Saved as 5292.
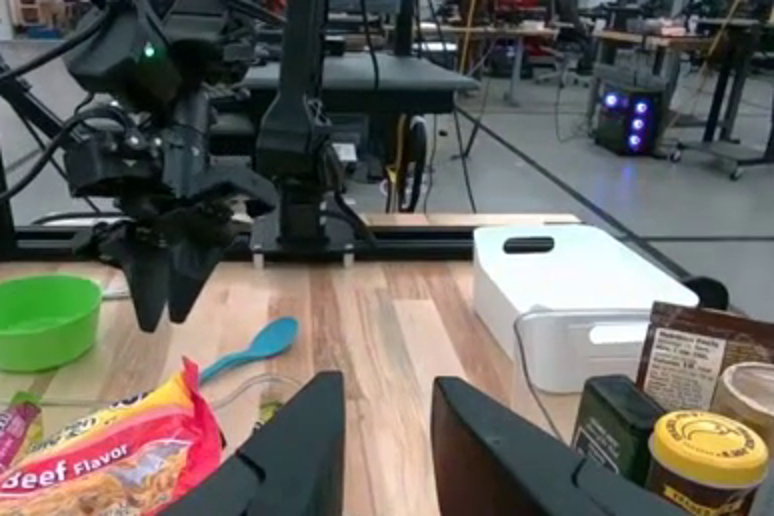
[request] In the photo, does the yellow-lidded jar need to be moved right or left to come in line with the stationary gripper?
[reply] left
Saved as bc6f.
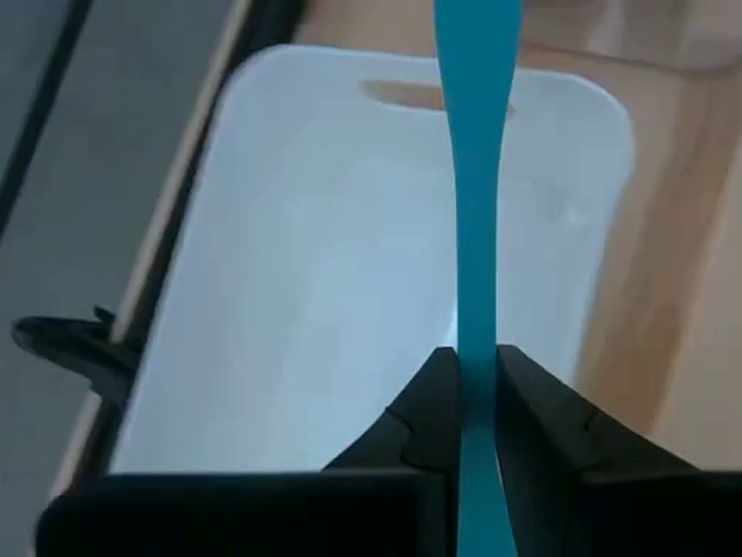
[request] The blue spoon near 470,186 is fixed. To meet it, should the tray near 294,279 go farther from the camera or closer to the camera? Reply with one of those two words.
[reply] closer
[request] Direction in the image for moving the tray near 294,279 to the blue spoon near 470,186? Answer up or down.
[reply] up
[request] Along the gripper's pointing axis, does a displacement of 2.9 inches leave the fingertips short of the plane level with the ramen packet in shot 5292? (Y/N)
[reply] Y
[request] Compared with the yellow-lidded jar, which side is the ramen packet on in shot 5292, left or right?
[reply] left
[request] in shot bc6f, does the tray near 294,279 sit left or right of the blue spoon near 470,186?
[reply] left
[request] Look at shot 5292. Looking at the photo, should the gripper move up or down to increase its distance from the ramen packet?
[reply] up
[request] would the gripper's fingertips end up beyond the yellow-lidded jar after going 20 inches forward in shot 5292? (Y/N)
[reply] Y
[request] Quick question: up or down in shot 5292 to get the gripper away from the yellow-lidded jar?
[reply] up
